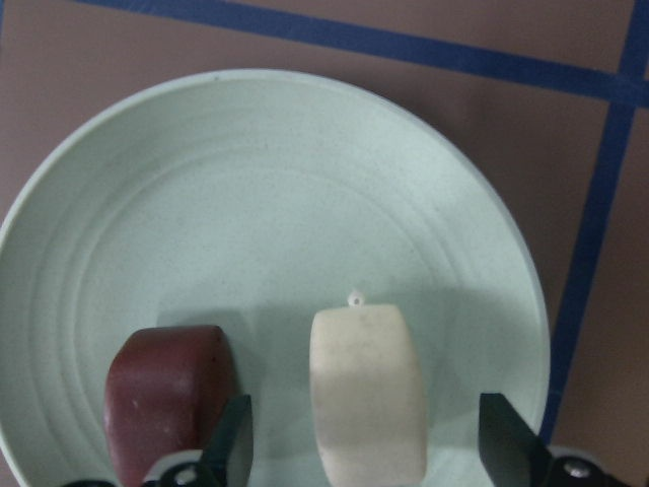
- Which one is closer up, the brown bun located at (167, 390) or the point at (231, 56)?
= brown bun located at (167, 390)
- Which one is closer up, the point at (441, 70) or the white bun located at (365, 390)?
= white bun located at (365, 390)
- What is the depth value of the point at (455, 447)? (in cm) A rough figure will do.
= 18
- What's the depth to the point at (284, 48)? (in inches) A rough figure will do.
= 7
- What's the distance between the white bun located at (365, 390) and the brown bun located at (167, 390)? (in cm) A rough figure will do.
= 6
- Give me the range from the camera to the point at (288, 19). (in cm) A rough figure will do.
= 17
